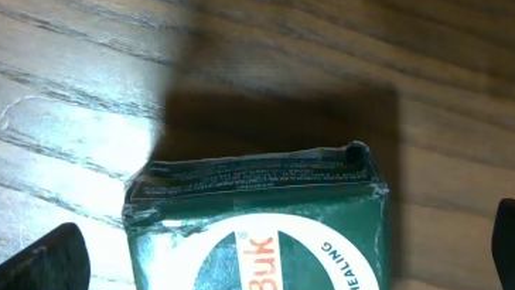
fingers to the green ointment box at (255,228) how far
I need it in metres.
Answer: I'd put it at 0.010 m.
